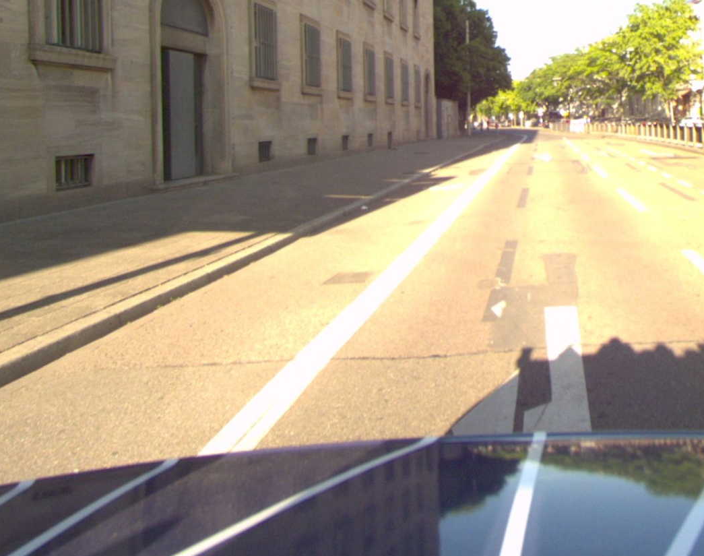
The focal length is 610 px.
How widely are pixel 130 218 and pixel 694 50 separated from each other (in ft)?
193

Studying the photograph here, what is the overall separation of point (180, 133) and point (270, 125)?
3.64m

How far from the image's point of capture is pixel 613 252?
7084mm

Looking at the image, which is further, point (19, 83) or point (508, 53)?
point (508, 53)

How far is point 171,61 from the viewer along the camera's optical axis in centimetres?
1367

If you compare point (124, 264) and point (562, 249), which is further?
point (124, 264)

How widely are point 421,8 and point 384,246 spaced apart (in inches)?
1198

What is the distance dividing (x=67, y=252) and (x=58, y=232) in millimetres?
1420

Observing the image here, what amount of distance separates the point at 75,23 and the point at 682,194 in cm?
1124

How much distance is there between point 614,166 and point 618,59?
54.5 meters

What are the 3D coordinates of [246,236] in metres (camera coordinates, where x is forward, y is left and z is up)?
(9.58, 1.37, 0.62)

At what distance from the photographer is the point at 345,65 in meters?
22.6

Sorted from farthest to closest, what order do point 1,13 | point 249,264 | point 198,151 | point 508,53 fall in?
1. point 508,53
2. point 198,151
3. point 1,13
4. point 249,264

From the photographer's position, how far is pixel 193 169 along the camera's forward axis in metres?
15.1

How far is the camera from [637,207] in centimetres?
987

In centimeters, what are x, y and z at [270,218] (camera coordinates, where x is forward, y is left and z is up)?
(1111, 123, 101)

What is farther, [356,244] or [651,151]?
[651,151]

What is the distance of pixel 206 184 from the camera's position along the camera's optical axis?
14.5 m

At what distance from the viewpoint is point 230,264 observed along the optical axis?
26.2 feet

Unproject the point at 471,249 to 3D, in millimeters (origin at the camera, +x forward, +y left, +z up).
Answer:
(8009, -1536, 309)

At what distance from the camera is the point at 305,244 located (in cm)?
942

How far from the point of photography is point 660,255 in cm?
669

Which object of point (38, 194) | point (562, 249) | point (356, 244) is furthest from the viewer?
point (38, 194)
